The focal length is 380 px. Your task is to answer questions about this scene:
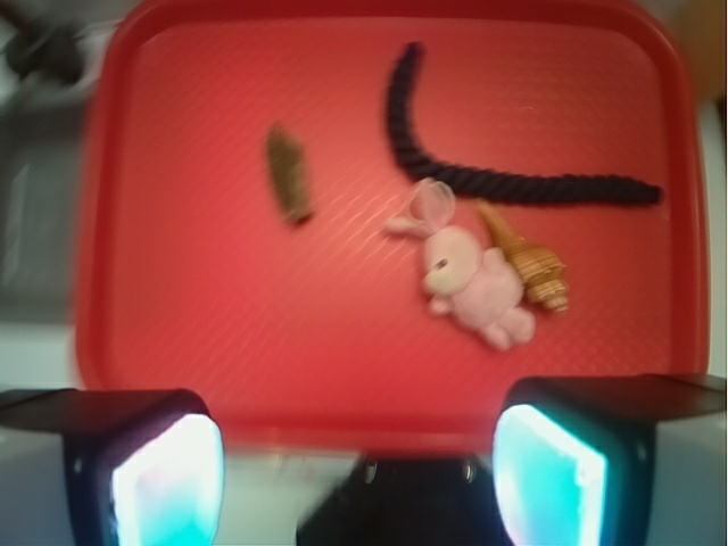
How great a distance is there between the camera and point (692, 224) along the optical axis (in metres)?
0.23

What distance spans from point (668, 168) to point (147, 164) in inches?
14.37

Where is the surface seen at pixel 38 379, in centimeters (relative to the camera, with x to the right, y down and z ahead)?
(-23.6, 7.7, 26.9)

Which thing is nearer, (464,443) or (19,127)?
(464,443)

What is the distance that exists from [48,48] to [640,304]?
18.30 inches

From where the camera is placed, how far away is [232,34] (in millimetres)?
264

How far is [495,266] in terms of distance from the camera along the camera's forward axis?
0.727ft

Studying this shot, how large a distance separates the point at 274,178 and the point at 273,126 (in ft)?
0.12

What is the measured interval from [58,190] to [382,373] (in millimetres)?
281

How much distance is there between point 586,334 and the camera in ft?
0.78

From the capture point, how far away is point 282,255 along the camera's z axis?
0.25 m

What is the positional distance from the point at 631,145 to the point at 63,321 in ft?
1.41

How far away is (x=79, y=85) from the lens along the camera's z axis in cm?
27.9

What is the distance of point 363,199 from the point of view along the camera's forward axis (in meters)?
0.25

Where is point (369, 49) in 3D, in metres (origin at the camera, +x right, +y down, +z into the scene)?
(0.016, -0.162, 0.258)

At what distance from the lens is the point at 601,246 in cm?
24.1

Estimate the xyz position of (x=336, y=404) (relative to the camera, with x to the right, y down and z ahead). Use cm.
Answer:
(-0.6, 8.2, 24.4)

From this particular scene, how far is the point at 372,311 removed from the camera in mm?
247
